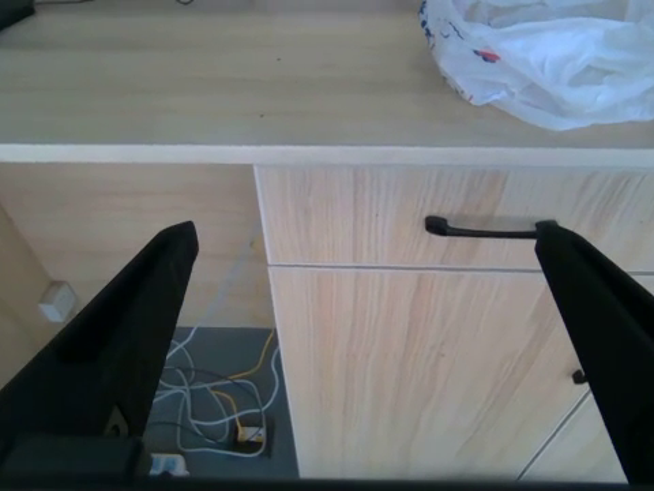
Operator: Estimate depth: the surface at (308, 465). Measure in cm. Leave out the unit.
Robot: 85.2
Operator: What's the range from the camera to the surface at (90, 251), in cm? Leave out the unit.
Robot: 114.6
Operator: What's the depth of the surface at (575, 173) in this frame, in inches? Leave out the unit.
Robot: 15.1
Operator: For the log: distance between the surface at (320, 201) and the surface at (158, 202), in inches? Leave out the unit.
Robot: 28.2
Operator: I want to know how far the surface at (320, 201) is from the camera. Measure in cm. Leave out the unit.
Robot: 41.1
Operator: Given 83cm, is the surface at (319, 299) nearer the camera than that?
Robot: Yep
